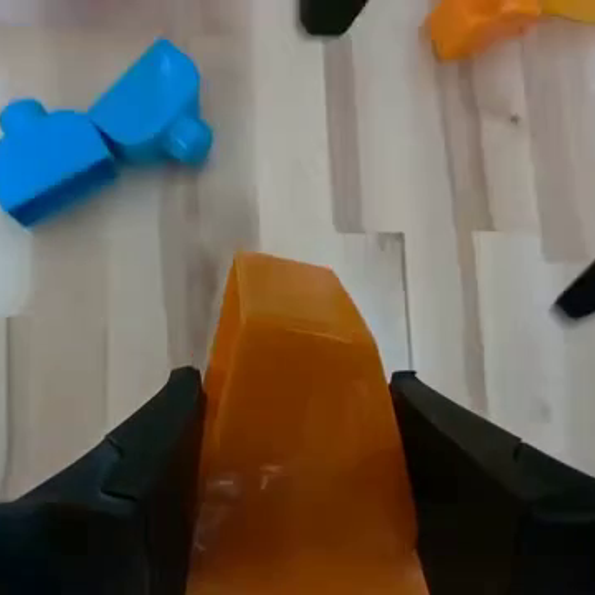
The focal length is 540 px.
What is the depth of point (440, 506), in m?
0.081
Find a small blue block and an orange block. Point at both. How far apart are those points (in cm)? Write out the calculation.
Small blue block: at (50, 162), depth ≈ 28.4 cm
Orange block: at (468, 23), depth ≈ 30.8 cm
Offset in the image plane ≈ 24.9 cm
Depth offset = 30.8 − 28.4 = 2.4 cm
Total distance = √(offset in the image plane² + depth offset²) = √(24.9² + 2.4²) = 25.0 cm
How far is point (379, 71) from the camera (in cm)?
33.8
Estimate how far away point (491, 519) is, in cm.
6.8
